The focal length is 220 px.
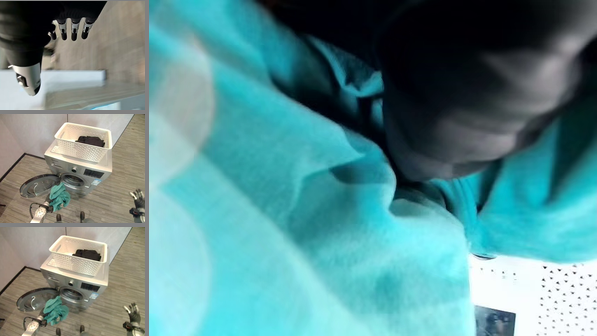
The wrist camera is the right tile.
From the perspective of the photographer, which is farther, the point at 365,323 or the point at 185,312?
the point at 365,323

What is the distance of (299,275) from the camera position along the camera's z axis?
60mm

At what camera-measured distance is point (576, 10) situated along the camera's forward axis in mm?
35

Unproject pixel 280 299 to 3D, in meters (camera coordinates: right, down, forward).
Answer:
(-0.024, 0.030, 0.055)

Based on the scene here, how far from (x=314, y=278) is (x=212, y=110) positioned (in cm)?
5.5

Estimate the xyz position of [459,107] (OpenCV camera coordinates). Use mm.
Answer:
(19, -17, 52)

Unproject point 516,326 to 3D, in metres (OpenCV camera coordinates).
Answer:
(0.222, 0.234, 0.350)

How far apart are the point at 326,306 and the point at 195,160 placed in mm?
52

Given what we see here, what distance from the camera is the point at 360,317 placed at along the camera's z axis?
2.62 inches

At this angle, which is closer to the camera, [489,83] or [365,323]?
[489,83]

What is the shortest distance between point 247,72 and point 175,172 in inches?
1.38

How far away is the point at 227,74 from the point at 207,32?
0.040 feet

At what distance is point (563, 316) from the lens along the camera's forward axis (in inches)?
12.94

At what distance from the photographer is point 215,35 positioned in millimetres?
61

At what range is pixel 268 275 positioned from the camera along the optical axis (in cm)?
5.6

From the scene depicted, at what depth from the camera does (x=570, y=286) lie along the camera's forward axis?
0.33m

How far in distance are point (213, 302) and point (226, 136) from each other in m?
0.04

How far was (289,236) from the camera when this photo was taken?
6.2 centimetres

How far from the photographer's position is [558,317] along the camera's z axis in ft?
1.08

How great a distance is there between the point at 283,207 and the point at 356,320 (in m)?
0.04
